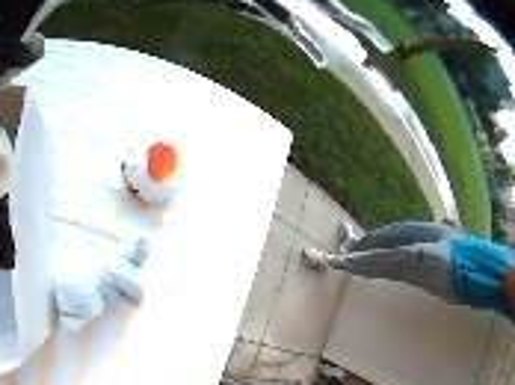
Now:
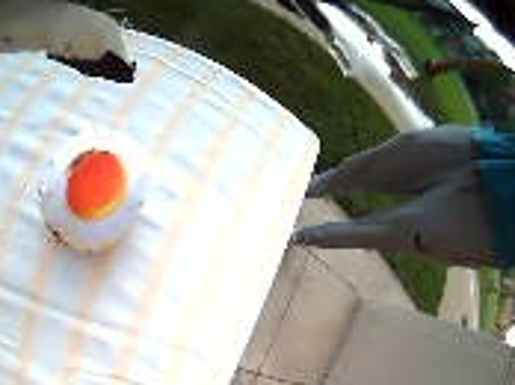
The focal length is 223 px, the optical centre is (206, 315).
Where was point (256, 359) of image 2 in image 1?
[257, 331]
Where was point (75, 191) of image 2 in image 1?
[153, 164]
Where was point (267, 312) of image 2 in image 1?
[261, 289]
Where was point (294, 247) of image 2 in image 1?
[282, 227]
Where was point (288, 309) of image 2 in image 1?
[282, 284]
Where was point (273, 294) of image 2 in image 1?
[268, 270]
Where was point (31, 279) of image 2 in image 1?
[109, 225]
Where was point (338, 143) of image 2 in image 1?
[315, 133]
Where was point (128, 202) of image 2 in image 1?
[180, 174]
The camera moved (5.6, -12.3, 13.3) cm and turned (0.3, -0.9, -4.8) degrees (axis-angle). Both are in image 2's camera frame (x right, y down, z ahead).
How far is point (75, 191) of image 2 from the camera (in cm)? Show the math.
Same point in image 1: (153, 164)
Lens distortion: too large to triangulate
Depth: about 15.9 cm
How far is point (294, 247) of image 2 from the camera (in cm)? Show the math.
Same point in image 1: (282, 227)
Lens distortion: too large to triangulate
Depth: about 119.2 cm
